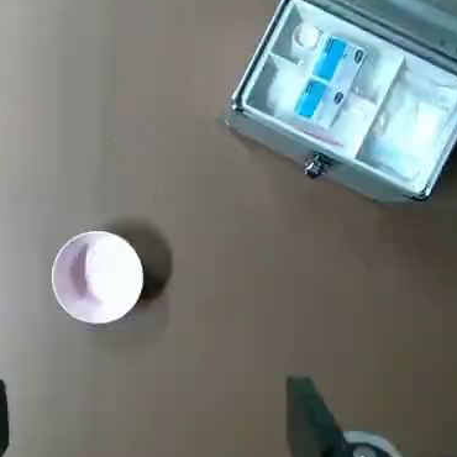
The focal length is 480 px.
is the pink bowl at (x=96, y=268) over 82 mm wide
Yes.

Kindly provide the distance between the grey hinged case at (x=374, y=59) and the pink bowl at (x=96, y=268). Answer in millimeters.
Roughly 441 mm in a straight line.

